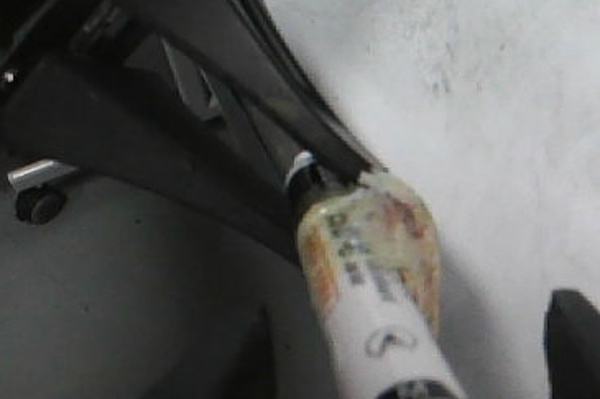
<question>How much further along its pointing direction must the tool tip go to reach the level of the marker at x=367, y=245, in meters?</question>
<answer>0.024 meters</answer>
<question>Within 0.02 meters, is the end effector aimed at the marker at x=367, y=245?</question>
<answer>yes</answer>
